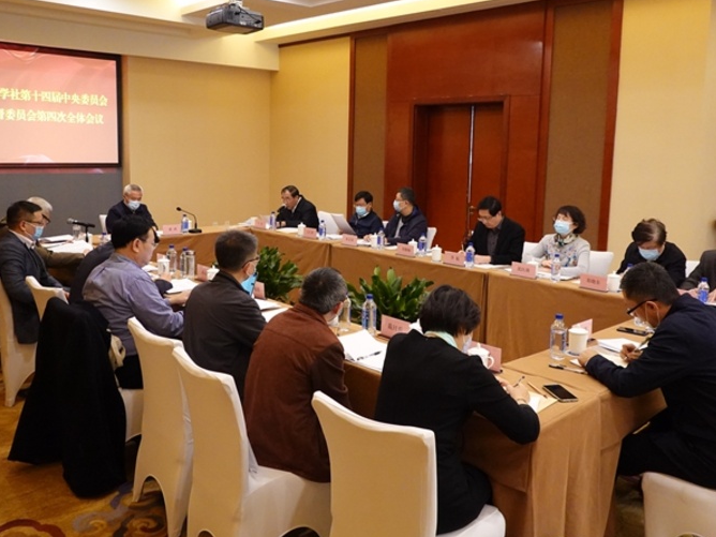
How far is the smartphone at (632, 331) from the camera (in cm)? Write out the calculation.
Opposite edges: (616, 328), (650, 333)
True span across the view ~ 18.0 cm
Apparent span = sqrt((650 - 616)**2 + (333 - 328)**2) = 34 px
Focal length ~ 670 px
Distance = focal length * true span / apparent span = 670 * 18.0 / 34 = 354.7 cm
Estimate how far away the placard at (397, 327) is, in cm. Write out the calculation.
Opposite edges: (379, 327), (410, 327)
True span across the view ~ 14.4 cm
Apparent span = 410 - 379 = 31 px
Distance = focal length * true span / apparent span = 670 * 14.4 / 31 = 311.2 cm
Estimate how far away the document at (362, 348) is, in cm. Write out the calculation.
Opposite edges: (338, 337), (384, 356)
True span across the view ~ 21.9 cm
Apparent span = sqrt((384 - 338)**2 + (356 - 337)**2) = 50 px
Distance = focal length * true span / apparent span = 670 * 21.9 / 50 = 293.5 cm
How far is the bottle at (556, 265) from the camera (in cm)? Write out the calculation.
Opposite edges: (556, 249), (556, 281)
True span across the view ~ 22.5 cm
Apparent span = 281 - 249 = 32 px
Distance = focal length * true span / apparent span = 670 * 22.5 / 32 = 471.1 cm
